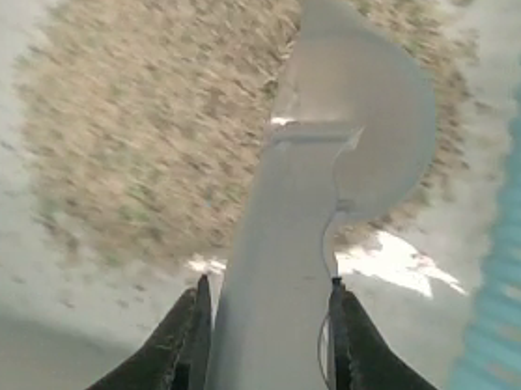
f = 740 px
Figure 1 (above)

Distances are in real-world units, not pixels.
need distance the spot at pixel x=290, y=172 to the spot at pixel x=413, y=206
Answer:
Approx. 0.186 m.
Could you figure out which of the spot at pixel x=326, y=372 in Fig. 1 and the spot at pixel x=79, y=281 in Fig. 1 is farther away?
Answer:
The spot at pixel x=79, y=281 in Fig. 1.
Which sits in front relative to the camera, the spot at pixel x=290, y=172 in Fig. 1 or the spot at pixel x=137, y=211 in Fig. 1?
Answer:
The spot at pixel x=290, y=172 in Fig. 1.
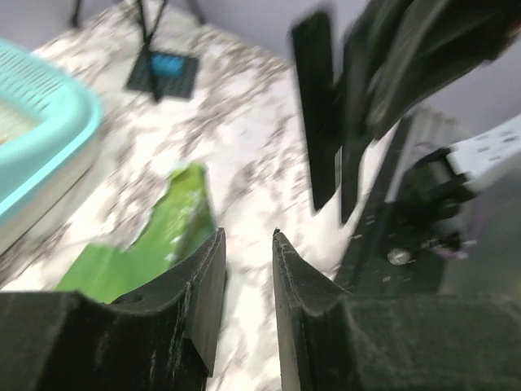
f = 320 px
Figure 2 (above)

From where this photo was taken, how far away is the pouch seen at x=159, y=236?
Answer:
Approx. 0.273 m.
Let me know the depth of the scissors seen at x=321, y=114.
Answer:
Approx. 0.129 m.
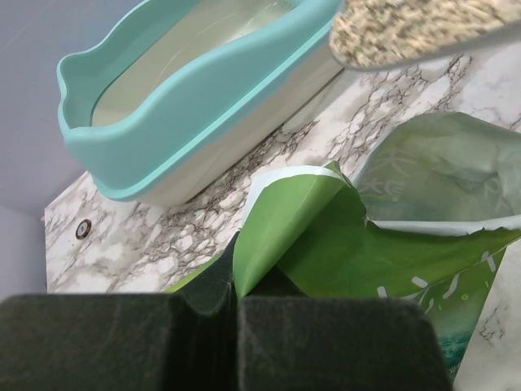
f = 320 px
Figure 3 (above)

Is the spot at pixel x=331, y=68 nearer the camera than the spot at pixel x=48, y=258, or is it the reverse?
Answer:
The spot at pixel x=331, y=68.
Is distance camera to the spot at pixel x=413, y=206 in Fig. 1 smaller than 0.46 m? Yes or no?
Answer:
Yes.
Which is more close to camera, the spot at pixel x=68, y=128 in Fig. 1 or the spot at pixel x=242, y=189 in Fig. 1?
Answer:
The spot at pixel x=242, y=189 in Fig. 1.
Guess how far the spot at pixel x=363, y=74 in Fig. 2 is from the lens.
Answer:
Approx. 0.134 m.
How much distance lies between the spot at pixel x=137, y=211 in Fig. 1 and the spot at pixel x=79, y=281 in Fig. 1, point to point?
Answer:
Approx. 0.054 m.
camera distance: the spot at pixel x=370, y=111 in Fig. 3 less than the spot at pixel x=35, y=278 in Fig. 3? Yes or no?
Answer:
Yes.
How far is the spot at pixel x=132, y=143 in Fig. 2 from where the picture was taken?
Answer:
Approx. 0.553 m.
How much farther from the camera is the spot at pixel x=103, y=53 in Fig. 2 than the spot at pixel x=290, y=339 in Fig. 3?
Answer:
0.624 m.
